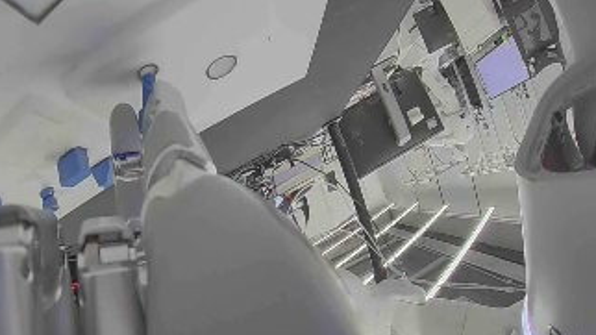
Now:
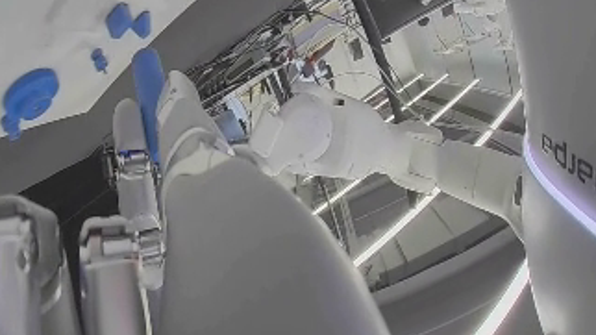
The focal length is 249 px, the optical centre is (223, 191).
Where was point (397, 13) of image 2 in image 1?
[374, 155]
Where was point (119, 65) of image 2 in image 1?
[80, 196]
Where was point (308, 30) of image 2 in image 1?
[288, 172]
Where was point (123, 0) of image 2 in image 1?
[79, 145]
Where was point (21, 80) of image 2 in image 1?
out of view
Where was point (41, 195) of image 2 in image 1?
out of view
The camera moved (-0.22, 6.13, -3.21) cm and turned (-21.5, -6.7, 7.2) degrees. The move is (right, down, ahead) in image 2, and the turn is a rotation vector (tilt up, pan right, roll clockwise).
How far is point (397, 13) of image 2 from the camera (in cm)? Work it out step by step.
In image 1: (374, 155)
Lens distortion: too large to triangulate
Estimated depth ≈ 96.2 cm
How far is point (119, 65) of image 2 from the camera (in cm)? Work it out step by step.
In image 1: (80, 196)
Lens distortion: too large to triangulate
Estimated depth ≈ 32.1 cm
